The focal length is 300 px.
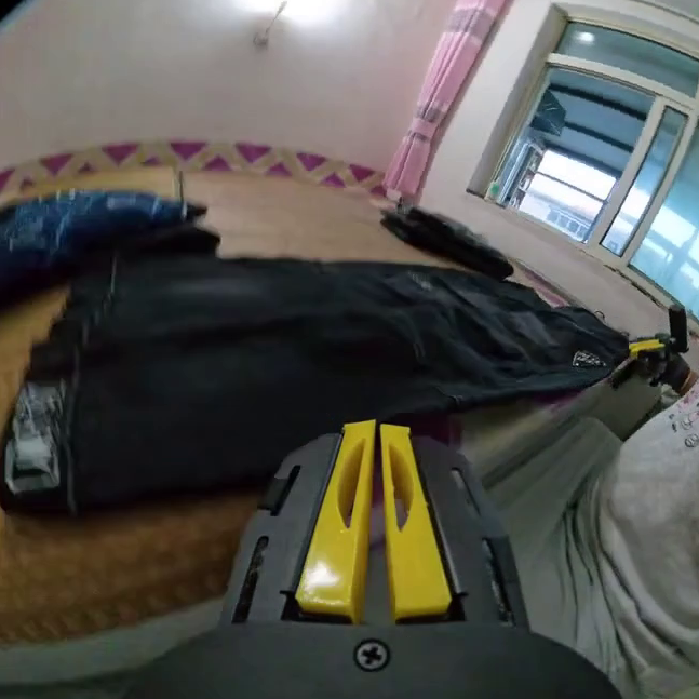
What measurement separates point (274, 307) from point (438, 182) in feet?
7.295

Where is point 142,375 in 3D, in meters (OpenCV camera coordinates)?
(-0.166, 0.012, 0.213)

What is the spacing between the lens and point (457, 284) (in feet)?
2.051

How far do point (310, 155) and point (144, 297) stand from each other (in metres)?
2.190

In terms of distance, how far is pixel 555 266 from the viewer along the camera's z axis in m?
1.489

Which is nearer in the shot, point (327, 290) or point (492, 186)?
point (327, 290)

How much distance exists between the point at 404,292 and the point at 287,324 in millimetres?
225

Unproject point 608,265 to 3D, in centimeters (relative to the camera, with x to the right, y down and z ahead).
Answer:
(141.3, -57.1, 130.0)

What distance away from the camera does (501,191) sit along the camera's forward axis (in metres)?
1.783

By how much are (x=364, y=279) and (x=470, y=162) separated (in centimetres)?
197.4

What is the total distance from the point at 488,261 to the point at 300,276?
0.730 m

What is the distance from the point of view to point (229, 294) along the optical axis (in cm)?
33.8

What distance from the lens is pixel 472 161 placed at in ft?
5.952

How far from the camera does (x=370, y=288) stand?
0.453 metres

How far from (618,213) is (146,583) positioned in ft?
7.286

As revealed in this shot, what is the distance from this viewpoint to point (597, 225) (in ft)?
4.426

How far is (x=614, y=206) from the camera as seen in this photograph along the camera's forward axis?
49.23 inches

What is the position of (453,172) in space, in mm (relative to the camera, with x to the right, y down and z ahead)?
(688, -1311, 1949)

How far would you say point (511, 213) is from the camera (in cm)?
166.9
